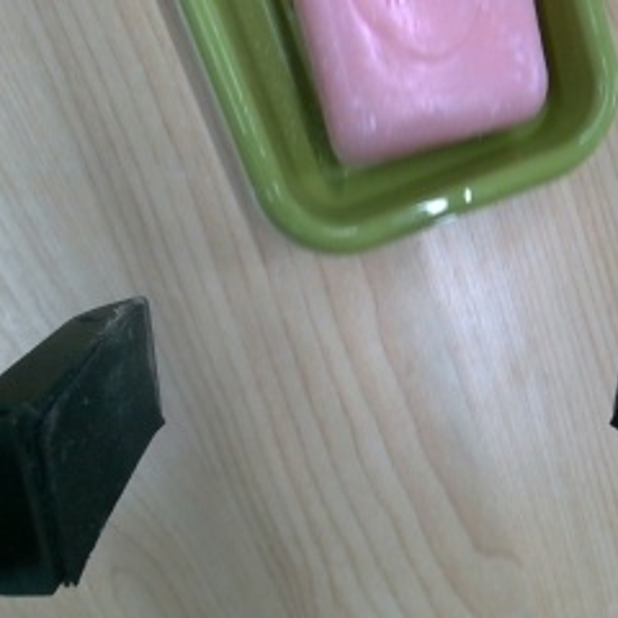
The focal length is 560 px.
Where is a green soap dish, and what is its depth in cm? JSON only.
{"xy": [341, 209], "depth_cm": 13.8}
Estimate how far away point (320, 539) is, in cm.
18.5
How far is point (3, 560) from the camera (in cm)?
6.4
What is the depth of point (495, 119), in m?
0.130
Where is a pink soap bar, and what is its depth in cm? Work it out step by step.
Location: (428, 65)
Edges: (317, 85), (539, 44)
Span in the image = √((539 − 317)² + (85 − 44)²) = 226 px
Real span ≈ 5.1 cm
Depth = focal length × real span ÷ span in the image = 560 × 5.1 ÷ 226 = 12.6 cm
